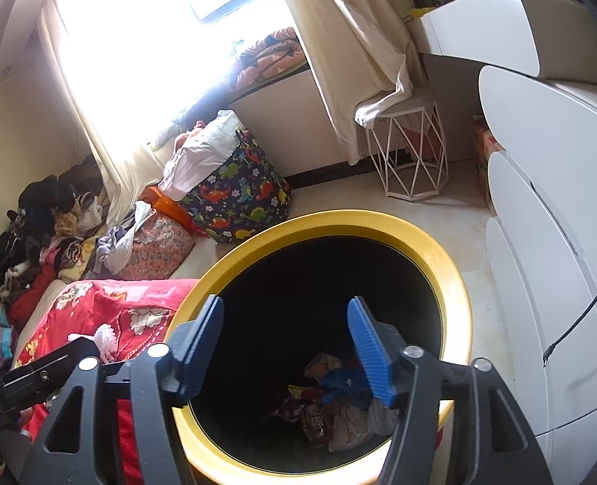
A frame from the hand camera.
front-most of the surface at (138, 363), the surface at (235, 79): The surface at (138, 363)
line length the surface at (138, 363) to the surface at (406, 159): 138.2 cm
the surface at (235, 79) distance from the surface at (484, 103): 119.4 cm
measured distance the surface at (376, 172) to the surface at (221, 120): 84.1 cm
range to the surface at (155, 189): 145.7 cm
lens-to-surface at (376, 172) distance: 128.8 cm
